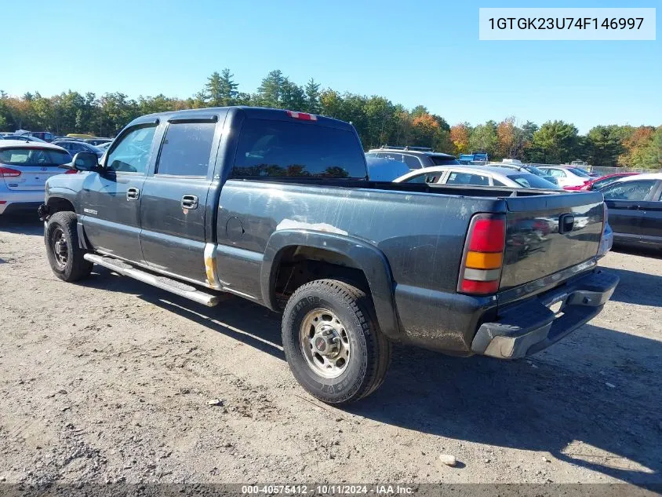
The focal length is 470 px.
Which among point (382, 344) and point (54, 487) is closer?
point (54, 487)

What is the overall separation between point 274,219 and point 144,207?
1.71 m

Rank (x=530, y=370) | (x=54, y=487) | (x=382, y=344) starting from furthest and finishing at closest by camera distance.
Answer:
1. (x=530, y=370)
2. (x=382, y=344)
3. (x=54, y=487)

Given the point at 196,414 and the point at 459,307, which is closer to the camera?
the point at 459,307

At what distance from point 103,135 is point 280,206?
7298cm

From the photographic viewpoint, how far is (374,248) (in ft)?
9.23

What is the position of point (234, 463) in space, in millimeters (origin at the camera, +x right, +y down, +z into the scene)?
(-537, 1201, 2612)

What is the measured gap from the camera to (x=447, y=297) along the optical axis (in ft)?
8.43

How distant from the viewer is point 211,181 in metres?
3.81

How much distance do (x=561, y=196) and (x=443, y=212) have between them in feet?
3.02

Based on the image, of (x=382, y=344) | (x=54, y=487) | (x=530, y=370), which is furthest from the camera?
(x=530, y=370)

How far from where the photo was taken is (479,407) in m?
3.31

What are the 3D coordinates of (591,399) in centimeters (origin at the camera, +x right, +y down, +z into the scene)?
(192, 111, 344)

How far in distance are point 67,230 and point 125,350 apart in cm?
225

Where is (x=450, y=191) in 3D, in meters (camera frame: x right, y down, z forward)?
(1.19, -0.57, 4.64)

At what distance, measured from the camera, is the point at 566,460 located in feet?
8.93

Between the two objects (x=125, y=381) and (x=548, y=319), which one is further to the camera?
(x=125, y=381)

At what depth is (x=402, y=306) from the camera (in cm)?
274

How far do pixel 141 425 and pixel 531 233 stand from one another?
2.64 metres

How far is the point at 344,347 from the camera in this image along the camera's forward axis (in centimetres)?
316

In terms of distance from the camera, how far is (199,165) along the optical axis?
4005mm

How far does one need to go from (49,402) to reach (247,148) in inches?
92.5

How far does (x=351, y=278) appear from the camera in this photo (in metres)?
3.31
